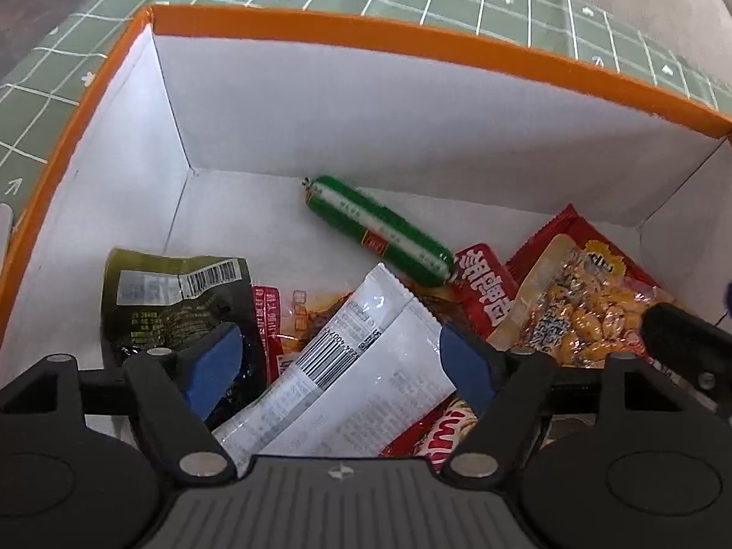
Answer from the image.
(1) Quick question, how long is the green sausage stick? Report lengths in cm. No need to be exact. Digits only.
Solution: 9
(2) How wide do my fingers need to spread to hold the green sausage stick? Report lengths in cm. No need to be exact. Digits only.
Solution: 2
(3) How far away does the white packet at pixel (415, 384) sit from the point where this was shot? Report lengths in cm. No need to be exact. Digits only.
Solution: 17
